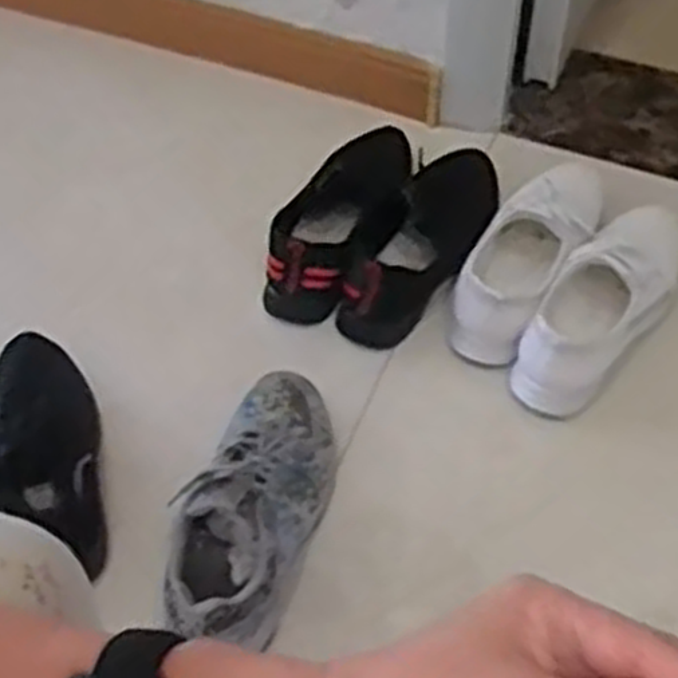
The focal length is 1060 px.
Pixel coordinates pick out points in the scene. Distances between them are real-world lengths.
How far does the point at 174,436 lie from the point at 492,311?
0.320m

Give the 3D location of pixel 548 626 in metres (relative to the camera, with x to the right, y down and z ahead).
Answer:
(0.067, 0.092, 0.334)

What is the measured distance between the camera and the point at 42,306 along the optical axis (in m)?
1.091

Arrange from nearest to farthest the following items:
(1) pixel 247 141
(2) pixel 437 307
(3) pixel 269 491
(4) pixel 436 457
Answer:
(3) pixel 269 491 → (4) pixel 436 457 → (2) pixel 437 307 → (1) pixel 247 141

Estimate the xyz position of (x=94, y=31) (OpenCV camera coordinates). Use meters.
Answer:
(-0.308, -0.384, 1.356)

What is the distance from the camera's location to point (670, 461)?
38.20 inches

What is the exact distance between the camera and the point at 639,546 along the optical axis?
0.915 meters

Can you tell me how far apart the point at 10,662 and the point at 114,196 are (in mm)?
862

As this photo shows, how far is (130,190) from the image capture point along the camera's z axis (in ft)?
3.802

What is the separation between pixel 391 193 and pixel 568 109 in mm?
271

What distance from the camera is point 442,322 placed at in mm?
1059

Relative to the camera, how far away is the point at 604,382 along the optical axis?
101.3 cm

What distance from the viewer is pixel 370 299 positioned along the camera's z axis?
1010mm

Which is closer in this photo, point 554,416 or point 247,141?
point 554,416

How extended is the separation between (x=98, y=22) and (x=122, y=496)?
2.222 ft

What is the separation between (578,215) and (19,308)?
22.37 inches

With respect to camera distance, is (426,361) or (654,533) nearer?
(654,533)

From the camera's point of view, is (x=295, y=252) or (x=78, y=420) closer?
(x=78, y=420)

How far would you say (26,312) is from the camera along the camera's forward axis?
3.559 feet

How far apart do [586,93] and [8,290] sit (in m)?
0.683

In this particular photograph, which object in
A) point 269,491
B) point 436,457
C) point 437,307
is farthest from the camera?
point 437,307

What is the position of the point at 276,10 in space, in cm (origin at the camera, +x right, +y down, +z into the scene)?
(-7.2, -37.0, 123.3)

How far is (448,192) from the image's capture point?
1110mm
